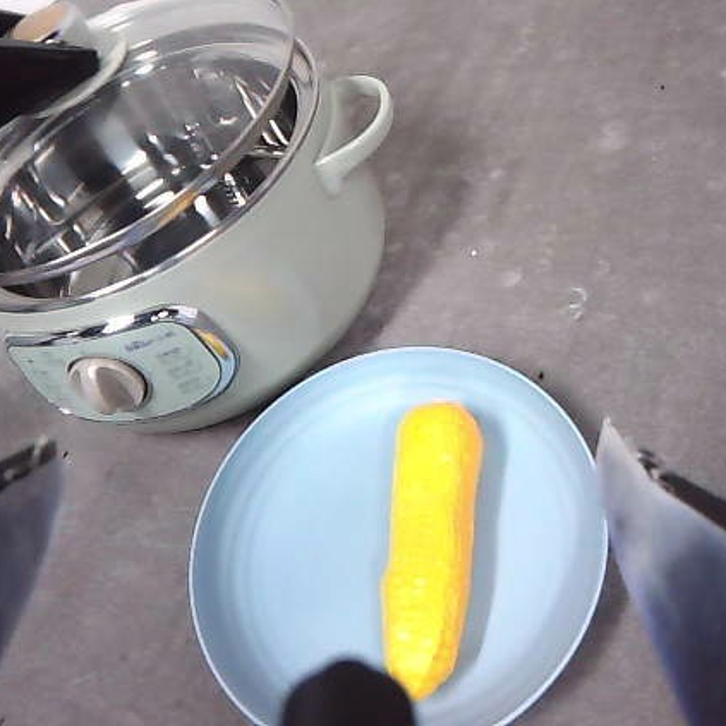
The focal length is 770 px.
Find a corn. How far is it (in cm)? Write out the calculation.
Position in the image: (435, 546)
Edges: (388, 547), (472, 554)
Size in the image = sqrt((472 - 388)**2 + (554 - 547)**2) = 84 px
Real size ~ 3.7 cm
Depth = focal length * real size / size in the image = 770 * 3.7 / 84 = 33.9 cm
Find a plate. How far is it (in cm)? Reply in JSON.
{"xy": [273, 555], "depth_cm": 39.3}
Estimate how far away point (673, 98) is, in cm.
51.2
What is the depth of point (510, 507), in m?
0.368
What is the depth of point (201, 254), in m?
0.367
